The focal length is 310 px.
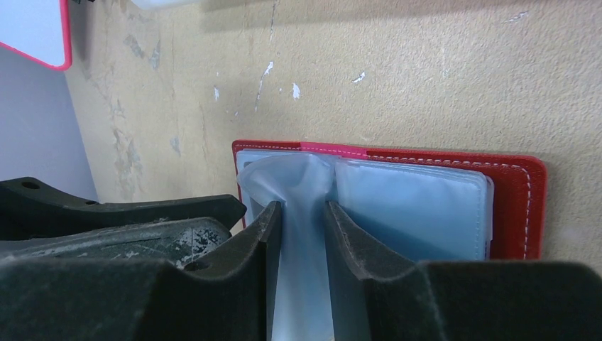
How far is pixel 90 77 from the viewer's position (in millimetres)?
369

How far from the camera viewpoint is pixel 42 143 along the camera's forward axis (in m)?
0.497

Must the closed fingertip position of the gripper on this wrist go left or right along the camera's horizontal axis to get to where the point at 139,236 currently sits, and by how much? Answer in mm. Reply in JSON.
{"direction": "left", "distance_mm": 58}

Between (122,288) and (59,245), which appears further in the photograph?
(59,245)

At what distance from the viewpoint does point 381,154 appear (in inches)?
4.95

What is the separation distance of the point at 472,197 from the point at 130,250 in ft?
0.385

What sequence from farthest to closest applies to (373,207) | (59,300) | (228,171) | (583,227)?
(228,171)
(373,207)
(583,227)
(59,300)

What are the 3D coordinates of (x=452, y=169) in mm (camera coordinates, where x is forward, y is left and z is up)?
(104, -49, 2)

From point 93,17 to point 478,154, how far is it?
0.379 meters

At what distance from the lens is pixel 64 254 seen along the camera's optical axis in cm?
10.4

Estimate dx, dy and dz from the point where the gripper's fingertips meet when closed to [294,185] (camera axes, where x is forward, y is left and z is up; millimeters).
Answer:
(1, 5, 11)

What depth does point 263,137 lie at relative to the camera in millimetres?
177

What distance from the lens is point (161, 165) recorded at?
29.2 centimetres

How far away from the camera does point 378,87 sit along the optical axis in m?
0.121

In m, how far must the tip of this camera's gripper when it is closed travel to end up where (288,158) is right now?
0.025

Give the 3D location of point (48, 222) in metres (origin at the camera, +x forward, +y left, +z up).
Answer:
(0.150, 0.127, -0.023)

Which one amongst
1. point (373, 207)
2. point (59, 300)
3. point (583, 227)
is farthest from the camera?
point (373, 207)

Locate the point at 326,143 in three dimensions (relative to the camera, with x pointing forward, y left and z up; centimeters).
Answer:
(14.7, -0.9, 1.5)

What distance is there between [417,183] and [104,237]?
112 millimetres

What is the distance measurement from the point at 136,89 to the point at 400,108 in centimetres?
26.2

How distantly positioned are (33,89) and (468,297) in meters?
0.643

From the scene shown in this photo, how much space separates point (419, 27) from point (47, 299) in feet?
0.384

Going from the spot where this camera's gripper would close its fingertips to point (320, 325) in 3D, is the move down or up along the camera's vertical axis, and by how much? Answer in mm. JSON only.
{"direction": "down", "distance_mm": 63}

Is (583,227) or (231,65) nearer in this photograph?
(583,227)

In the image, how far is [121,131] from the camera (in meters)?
0.347

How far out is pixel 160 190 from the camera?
31.2 centimetres
